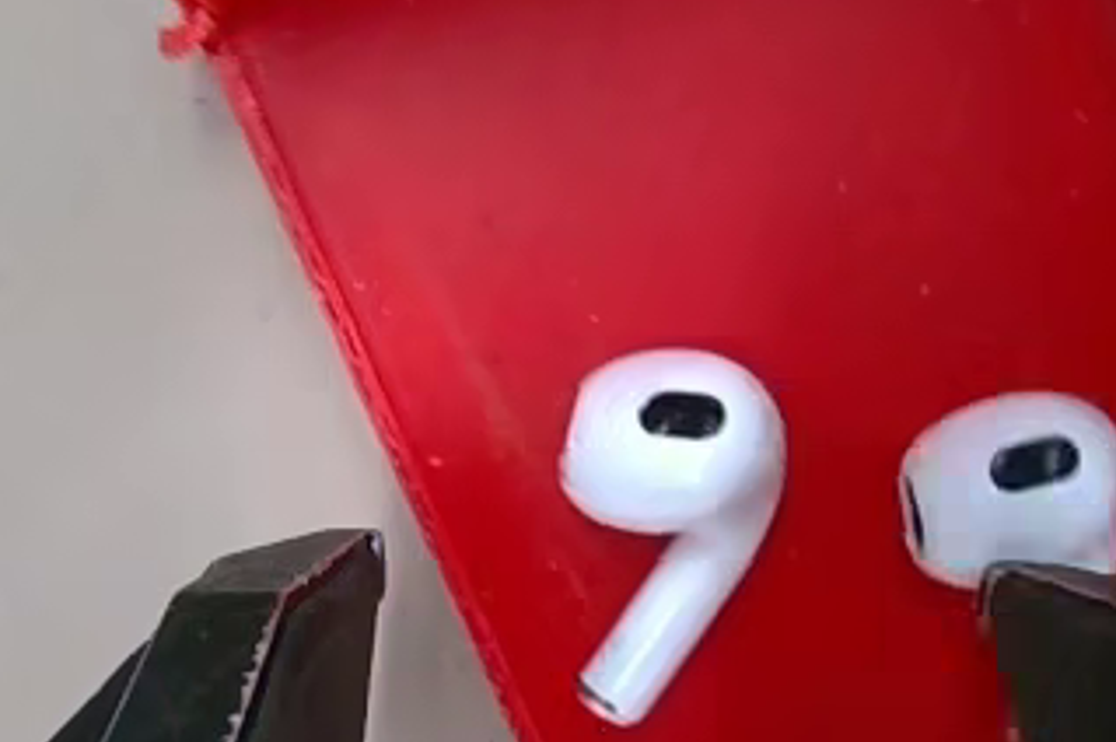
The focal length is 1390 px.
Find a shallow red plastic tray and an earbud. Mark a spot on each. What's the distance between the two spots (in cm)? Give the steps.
Shallow red plastic tray: at (897, 33), depth ≈ 11.3 cm
Earbud: at (669, 435), depth ≈ 10.8 cm
Difference in the image plane ≈ 3.8 cm
Depth difference = 11.3 − 10.8 = 0.5 cm
Straight-line distance = √(difference in the image plane² + depth difference²) = √(3.8² + 0.5²) = 3.8 cm
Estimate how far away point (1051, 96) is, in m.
0.114
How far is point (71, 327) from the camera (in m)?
0.115
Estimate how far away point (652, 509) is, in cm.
10.7
